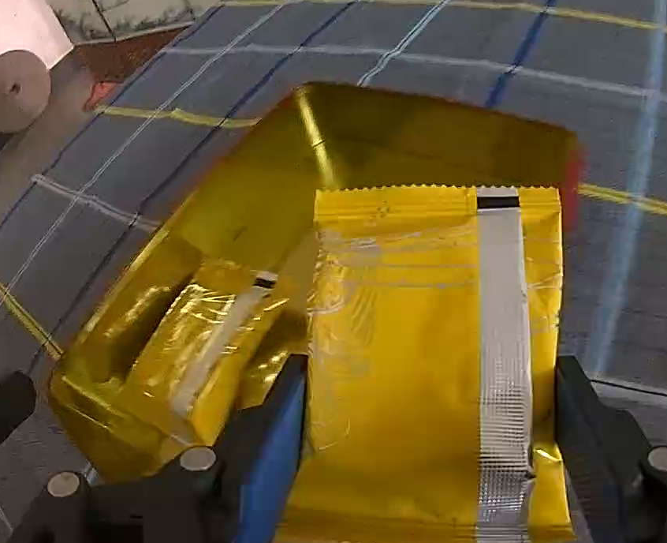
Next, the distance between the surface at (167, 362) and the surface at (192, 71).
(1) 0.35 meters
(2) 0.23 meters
1
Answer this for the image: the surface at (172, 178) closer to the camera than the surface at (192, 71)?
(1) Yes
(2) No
1
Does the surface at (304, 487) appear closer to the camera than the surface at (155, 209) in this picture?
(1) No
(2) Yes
2
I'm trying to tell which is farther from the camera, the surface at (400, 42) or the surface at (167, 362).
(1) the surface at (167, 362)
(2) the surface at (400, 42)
2
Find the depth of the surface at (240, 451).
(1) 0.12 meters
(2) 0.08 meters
2
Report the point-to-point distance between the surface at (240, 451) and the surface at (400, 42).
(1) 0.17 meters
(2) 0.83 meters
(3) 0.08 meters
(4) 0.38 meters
4
